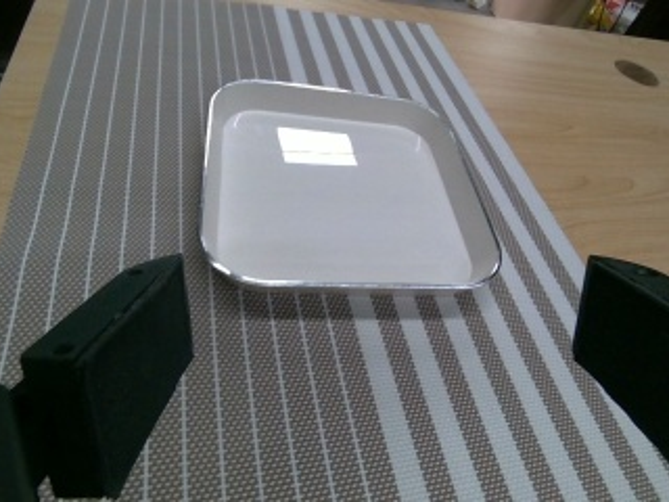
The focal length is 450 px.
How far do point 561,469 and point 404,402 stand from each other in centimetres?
7.1

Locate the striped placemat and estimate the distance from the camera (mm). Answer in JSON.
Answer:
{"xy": [99, 189], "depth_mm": 228}

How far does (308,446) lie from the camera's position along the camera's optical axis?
0.173m

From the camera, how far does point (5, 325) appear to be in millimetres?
179

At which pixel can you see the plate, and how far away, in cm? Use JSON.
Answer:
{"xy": [343, 197], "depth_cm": 25.7}

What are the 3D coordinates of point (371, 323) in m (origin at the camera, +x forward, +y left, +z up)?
(0.212, -0.017, -0.034)

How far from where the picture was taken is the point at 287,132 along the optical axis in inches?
11.02

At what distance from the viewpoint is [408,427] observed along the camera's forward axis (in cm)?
18.5

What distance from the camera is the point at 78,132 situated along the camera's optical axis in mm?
246

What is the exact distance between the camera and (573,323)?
0.236 metres

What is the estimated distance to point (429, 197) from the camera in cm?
27.1

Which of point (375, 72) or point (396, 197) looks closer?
point (396, 197)

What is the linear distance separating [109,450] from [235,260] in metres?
0.155

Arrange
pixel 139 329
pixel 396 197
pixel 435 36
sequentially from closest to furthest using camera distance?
pixel 139 329, pixel 396 197, pixel 435 36

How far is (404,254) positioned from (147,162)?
147mm

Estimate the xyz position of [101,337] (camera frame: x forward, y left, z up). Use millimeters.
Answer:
(64, 33, -12)

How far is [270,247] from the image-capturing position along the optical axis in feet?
0.741

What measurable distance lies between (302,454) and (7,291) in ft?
0.450

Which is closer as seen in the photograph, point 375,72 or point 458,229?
point 458,229
